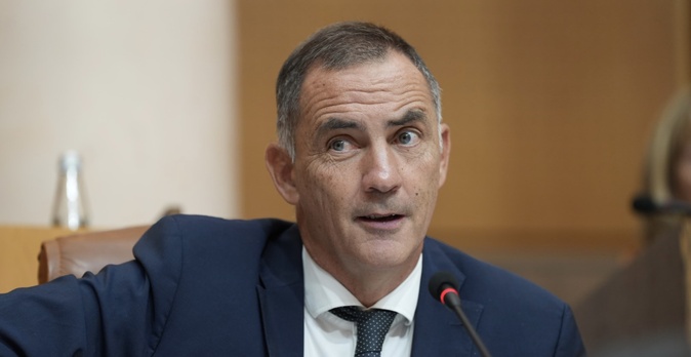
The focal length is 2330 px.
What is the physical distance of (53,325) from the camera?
18.0ft

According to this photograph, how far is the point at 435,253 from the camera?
6770 millimetres

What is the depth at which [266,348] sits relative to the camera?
6031 millimetres

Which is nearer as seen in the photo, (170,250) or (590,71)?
(170,250)

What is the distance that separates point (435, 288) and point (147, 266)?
0.81m

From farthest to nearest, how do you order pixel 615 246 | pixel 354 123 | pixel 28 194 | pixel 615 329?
pixel 615 246 → pixel 28 194 → pixel 615 329 → pixel 354 123

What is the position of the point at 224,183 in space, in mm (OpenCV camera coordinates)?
(-597, 23, 11437)

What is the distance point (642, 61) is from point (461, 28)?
4.75ft

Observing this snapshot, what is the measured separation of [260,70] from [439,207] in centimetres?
173

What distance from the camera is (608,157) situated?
1778 centimetres

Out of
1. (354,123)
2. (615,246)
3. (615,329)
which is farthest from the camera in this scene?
(615,246)

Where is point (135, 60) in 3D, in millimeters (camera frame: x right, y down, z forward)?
(-956, -540, 10609)

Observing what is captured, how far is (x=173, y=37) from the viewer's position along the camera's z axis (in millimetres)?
10945

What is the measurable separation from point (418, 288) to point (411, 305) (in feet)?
0.41

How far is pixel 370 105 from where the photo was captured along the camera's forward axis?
6.07 m

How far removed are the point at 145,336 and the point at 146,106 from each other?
4.90m

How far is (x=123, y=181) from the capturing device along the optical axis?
1061cm

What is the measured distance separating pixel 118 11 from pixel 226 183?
1.30 meters

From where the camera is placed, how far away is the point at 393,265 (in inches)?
236

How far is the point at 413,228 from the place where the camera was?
19.8 feet

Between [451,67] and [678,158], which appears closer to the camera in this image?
[678,158]

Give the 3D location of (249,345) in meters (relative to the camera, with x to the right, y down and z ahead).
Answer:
(-0.25, 0.43, 6.01)

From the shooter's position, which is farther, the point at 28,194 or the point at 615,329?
the point at 28,194
